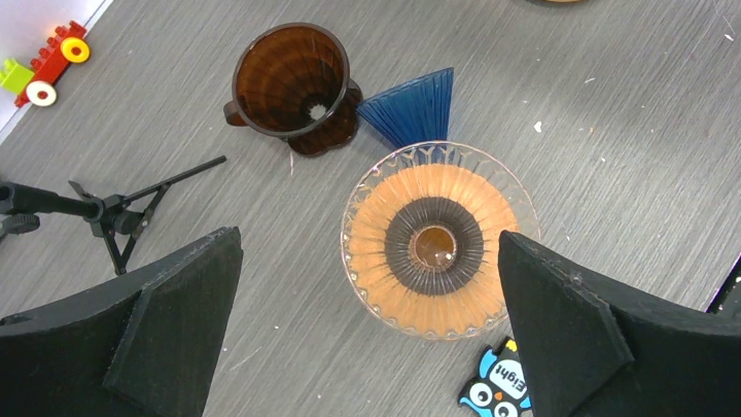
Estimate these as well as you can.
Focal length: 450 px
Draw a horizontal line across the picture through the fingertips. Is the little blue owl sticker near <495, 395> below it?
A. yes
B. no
A
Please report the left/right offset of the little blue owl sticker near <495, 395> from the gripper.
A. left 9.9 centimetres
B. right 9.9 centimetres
B
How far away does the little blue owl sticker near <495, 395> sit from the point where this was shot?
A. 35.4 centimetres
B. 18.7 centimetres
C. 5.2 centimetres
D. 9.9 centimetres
A
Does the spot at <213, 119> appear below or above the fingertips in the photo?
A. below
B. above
B
